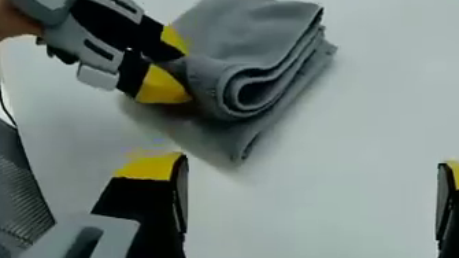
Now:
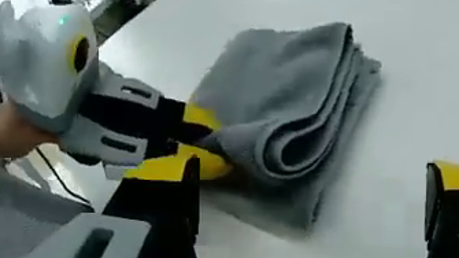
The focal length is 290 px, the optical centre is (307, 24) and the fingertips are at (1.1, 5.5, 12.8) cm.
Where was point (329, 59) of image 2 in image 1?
[296, 29]
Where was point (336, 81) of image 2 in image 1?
[296, 48]
